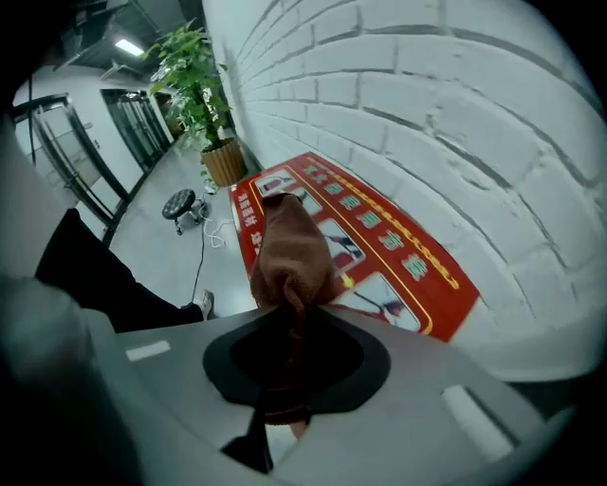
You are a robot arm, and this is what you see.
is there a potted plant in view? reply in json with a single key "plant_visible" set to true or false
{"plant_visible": true}
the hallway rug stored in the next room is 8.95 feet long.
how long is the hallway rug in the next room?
it's 8.95 feet long.
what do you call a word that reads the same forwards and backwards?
it's called a palindrome.
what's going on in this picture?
a wrist or hand-held camera looks down past a brown piece of fabric at a red surface with chinese writing and pictures, next to a white brick wall with a potted plant and a stool further back.
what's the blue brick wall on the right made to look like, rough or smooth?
the brick wall is actually white, not blue, and it looks a bit rough.
If I drew a straight line from the red box at (x=379, y=248) to the surface at (x=190, y=282), how long would it be?
102.2 cm
